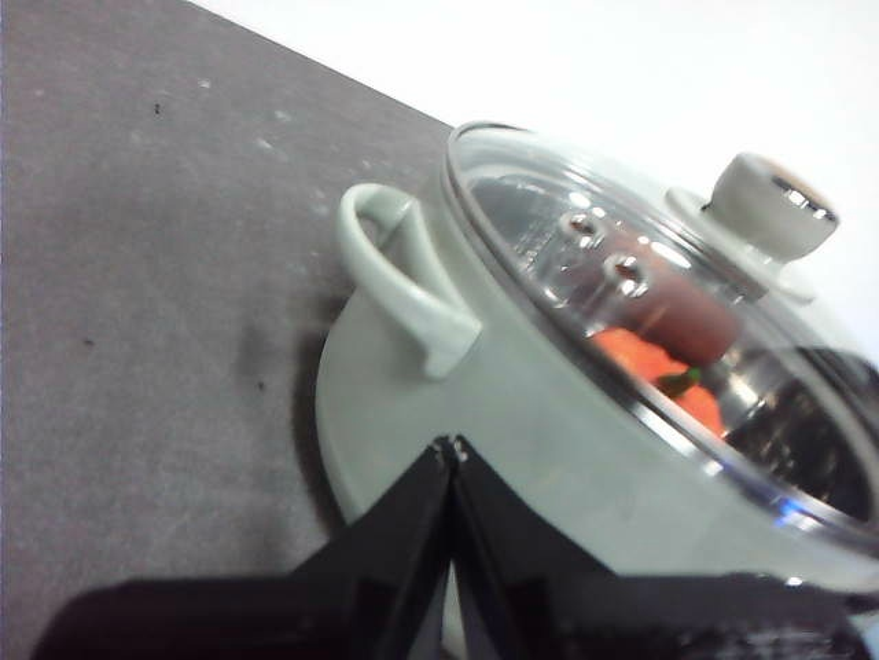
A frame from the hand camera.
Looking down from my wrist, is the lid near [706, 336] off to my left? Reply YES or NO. NO
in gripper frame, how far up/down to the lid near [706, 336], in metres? down 0.046 metres
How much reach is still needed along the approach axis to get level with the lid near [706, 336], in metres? 0.201 metres
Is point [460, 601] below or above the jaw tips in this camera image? below
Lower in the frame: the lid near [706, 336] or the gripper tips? the gripper tips
